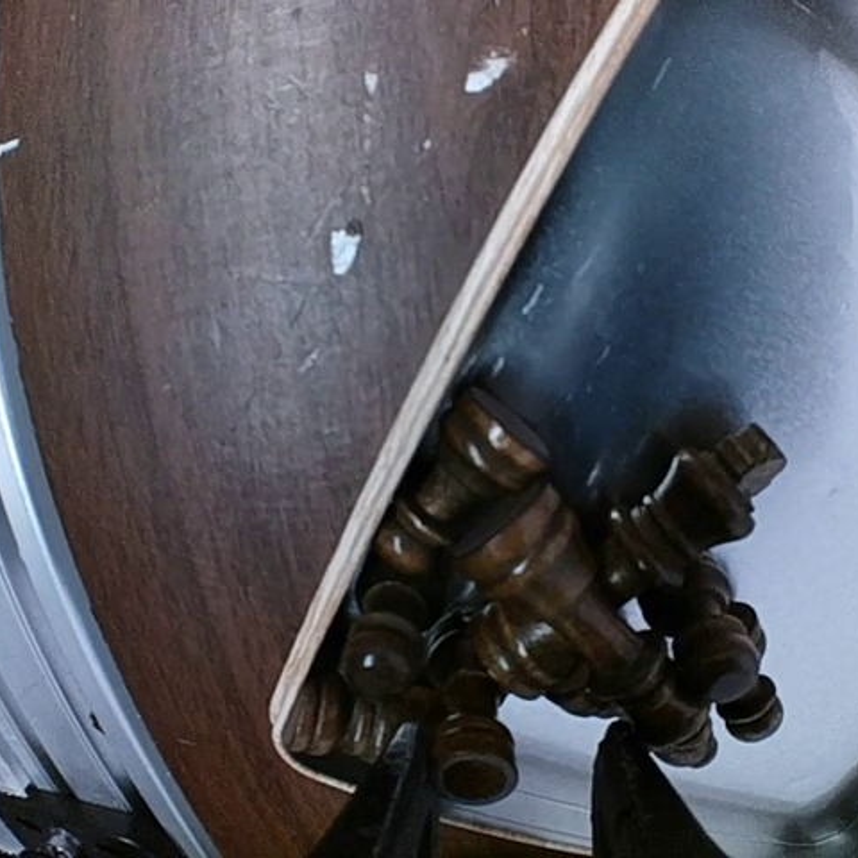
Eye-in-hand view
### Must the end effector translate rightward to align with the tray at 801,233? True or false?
True.

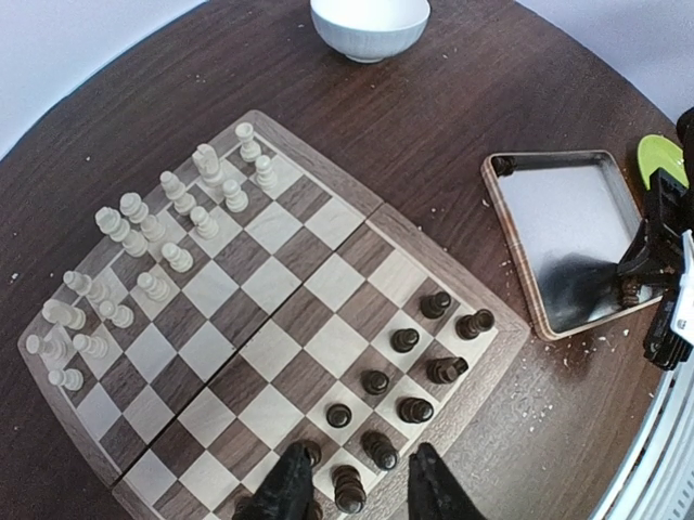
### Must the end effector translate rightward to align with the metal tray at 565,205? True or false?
True.

